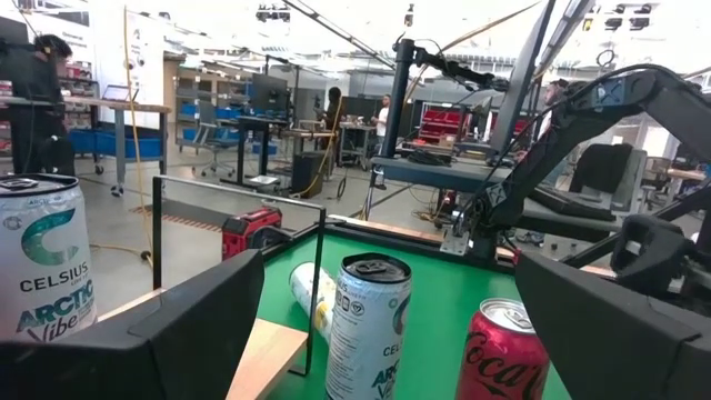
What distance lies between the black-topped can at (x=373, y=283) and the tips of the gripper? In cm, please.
14.4 cm
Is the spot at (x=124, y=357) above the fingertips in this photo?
no
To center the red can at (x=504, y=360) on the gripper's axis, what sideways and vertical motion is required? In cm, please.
right: 9.7 cm and down: 14.2 cm
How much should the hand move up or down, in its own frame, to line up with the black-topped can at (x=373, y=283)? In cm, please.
down: 8.1 cm
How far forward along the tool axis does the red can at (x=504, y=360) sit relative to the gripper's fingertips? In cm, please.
11.1 cm
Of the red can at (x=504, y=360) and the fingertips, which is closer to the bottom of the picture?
the red can at (x=504, y=360)
